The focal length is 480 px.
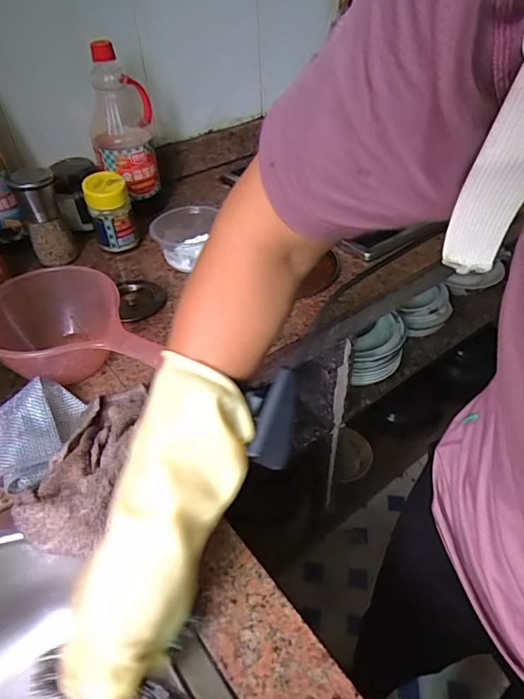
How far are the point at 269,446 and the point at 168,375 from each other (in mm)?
85

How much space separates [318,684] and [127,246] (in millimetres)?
637

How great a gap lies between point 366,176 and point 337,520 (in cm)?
119.9

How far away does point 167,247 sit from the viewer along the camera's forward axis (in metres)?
0.705

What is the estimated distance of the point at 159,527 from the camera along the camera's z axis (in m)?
0.313

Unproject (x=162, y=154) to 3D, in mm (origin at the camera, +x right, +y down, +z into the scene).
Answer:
(-196, -381, 941)

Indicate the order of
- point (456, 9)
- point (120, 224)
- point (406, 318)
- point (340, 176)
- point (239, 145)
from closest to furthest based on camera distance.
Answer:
point (456, 9)
point (340, 176)
point (120, 224)
point (239, 145)
point (406, 318)

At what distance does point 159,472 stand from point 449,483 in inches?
10.27

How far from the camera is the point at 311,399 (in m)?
0.962

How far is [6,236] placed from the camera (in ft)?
2.511

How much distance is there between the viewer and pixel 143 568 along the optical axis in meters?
0.308

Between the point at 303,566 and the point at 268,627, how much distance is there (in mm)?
932

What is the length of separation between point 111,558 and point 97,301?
1.303 feet

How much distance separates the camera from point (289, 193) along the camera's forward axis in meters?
0.262

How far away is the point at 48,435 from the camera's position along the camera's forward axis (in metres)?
0.472

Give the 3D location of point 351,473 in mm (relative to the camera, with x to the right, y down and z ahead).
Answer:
(241, 335, 1297)

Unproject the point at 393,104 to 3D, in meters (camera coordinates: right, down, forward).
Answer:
(0.055, -0.103, 0.202)

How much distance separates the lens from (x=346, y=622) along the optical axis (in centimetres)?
108.8

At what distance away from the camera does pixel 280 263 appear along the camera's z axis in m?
0.308

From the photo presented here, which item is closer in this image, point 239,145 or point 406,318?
point 239,145

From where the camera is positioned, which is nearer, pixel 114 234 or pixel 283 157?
pixel 283 157

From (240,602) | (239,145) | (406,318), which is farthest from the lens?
(406,318)

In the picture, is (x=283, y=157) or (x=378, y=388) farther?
(x=378, y=388)
